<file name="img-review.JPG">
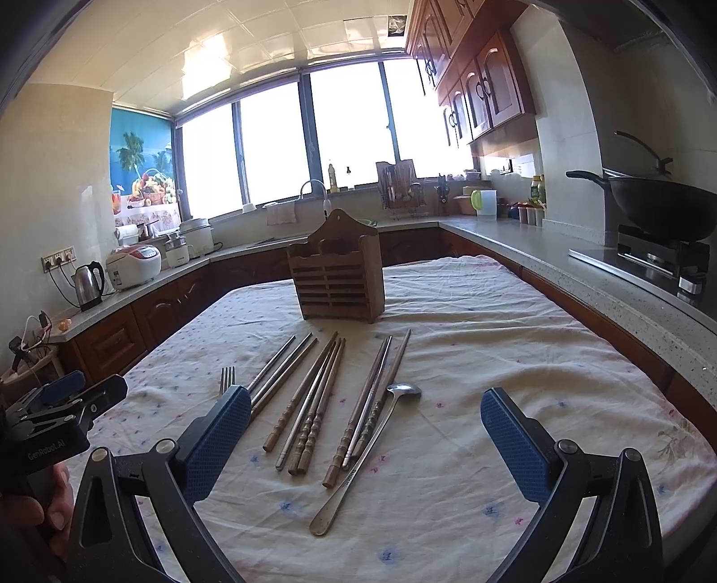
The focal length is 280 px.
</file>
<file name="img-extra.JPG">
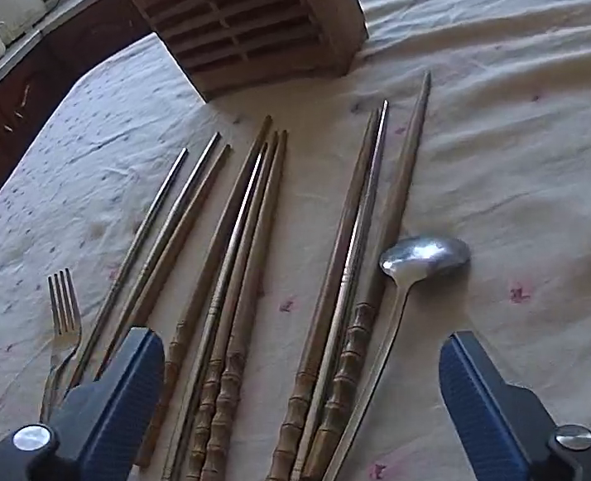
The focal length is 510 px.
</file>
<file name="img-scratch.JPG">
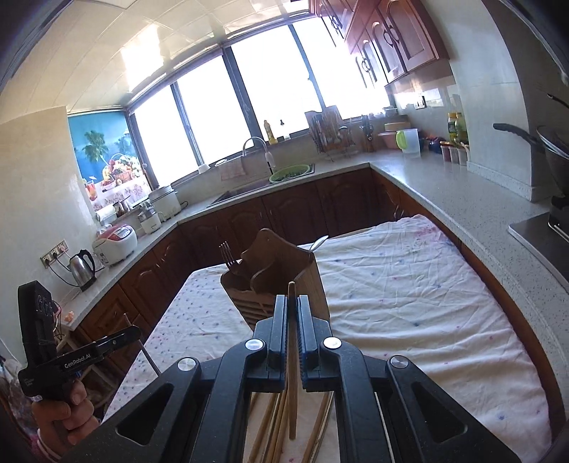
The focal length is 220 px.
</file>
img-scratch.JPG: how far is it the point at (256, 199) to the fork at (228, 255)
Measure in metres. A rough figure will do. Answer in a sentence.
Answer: Measured in 3D, the distance from the point at (256, 199) to the fork at (228, 255) is 1.1 m.
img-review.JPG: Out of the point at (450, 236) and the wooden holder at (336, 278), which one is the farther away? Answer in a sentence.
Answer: As for the point at (450, 236) and the wooden holder at (336, 278), the farther away is the point at (450, 236).
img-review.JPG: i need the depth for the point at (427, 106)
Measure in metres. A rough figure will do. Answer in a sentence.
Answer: The point at (427, 106) has a depth from the camera of 1.7 m.
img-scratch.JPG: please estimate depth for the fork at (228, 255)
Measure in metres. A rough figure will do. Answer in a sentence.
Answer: The picture puts the fork at (228, 255) at a depth of 0.4 m.
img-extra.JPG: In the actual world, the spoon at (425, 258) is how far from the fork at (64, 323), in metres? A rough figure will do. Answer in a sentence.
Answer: A string stretched from the spoon at (425, 258) to the fork at (64, 323) would measure 0.2 m.
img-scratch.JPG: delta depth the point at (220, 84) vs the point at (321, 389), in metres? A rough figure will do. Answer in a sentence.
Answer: The camera's distance to the point at (220, 84) is greater than its distance to the point at (321, 389) by 1.6 m.
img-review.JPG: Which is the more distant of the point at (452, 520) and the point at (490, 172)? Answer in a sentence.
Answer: Comparing how far the point at (452, 520) and the point at (490, 172) are from the camera, the farther is the point at (490, 172).
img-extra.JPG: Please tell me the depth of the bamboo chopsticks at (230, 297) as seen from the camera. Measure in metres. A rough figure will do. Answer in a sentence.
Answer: The bamboo chopsticks at (230, 297) appear at a camera distance of 0.2 m.
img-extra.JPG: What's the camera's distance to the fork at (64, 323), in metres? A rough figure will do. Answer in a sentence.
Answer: The camera is separated from the fork at (64, 323) by 0.3 m.
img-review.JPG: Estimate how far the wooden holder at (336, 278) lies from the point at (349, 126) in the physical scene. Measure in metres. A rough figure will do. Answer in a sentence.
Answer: The distance separating the point at (349, 126) and the wooden holder at (336, 278) is roughly 2.0 m.
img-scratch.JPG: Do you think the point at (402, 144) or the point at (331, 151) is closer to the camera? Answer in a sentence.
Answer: Of the point at (402, 144) and the point at (331, 151), the lower depth value goes to the point at (402, 144).
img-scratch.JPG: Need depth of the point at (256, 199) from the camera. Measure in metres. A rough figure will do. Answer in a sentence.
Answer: The distance from the camera to the point at (256, 199) is 1.4 m.
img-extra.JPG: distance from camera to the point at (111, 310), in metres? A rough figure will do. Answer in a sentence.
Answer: In camera coordinates, the point at (111, 310) has a depth of 0.3 m.
